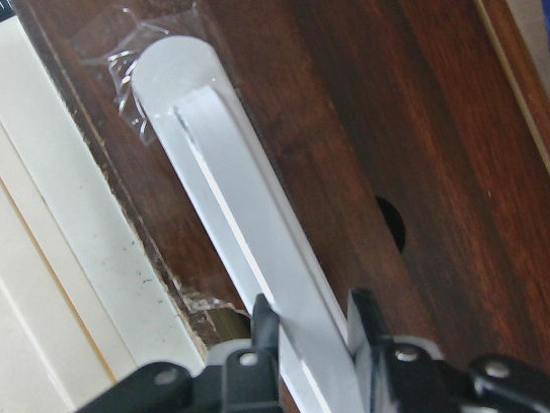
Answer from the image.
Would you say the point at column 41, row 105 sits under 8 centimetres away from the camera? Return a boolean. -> false
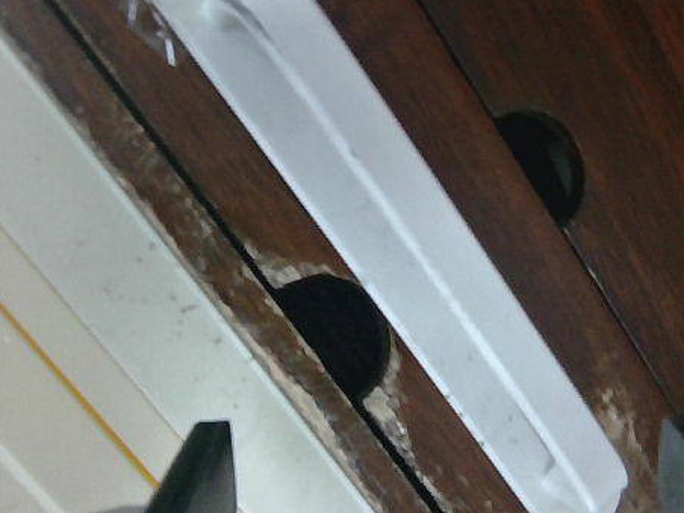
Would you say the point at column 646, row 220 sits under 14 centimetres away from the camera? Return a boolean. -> false
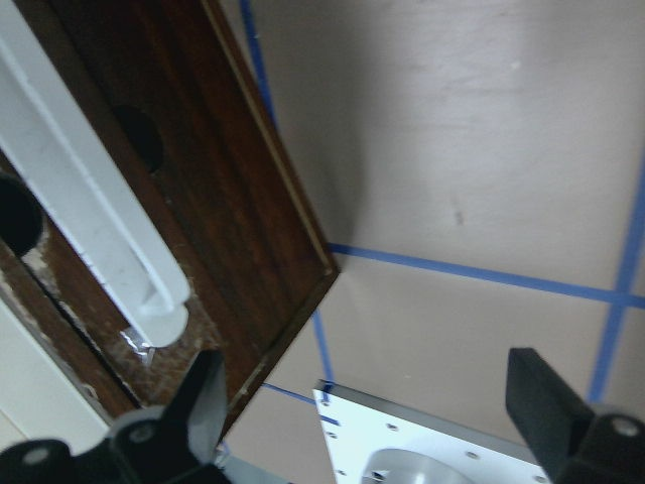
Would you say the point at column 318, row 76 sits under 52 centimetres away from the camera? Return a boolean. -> true
